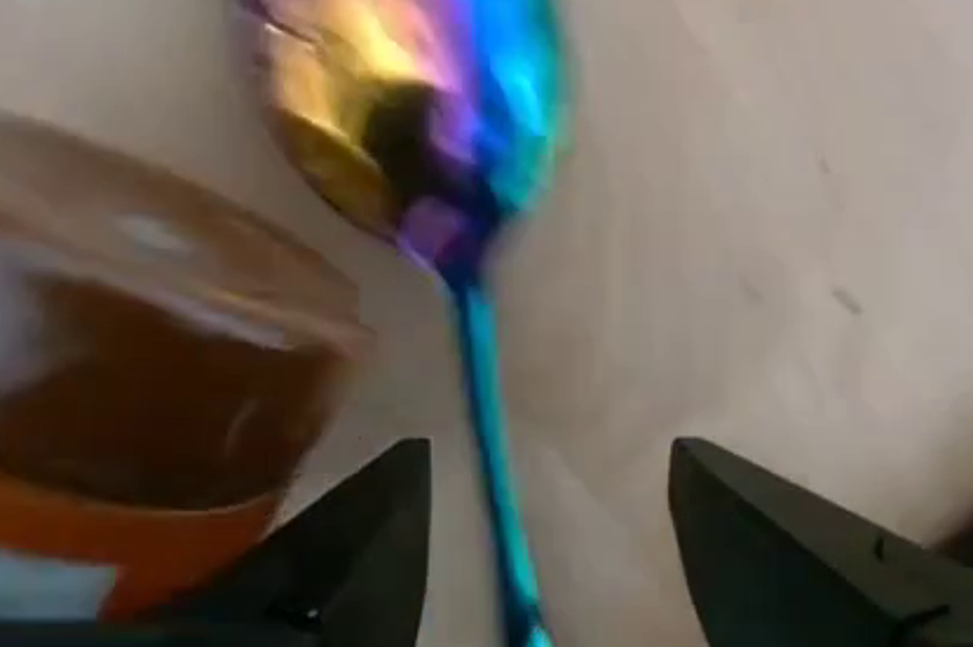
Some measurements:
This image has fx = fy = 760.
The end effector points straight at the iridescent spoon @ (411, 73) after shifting 1.8 cm left and 5.3 cm up.
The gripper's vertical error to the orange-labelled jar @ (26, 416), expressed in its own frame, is 2.7 cm up.
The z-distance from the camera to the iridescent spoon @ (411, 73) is 8.7 cm.
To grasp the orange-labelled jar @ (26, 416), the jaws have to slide left.
